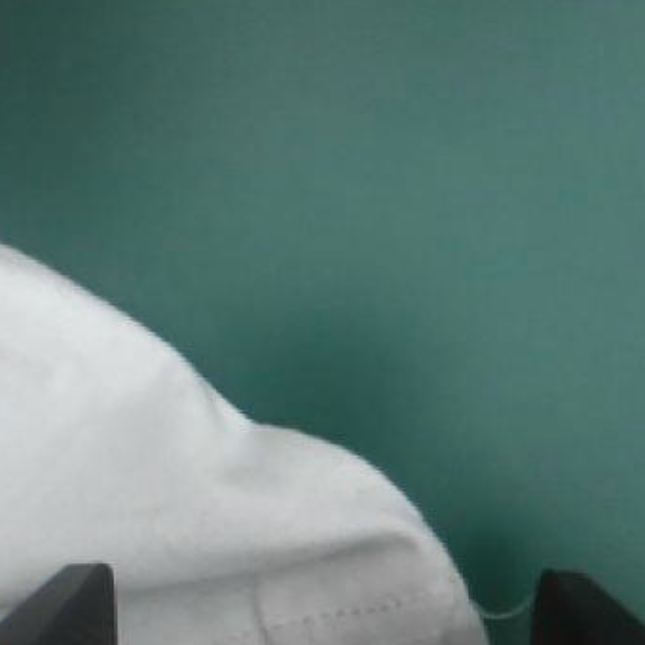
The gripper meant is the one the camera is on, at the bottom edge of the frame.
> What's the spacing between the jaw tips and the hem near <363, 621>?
Approx. 17 mm.
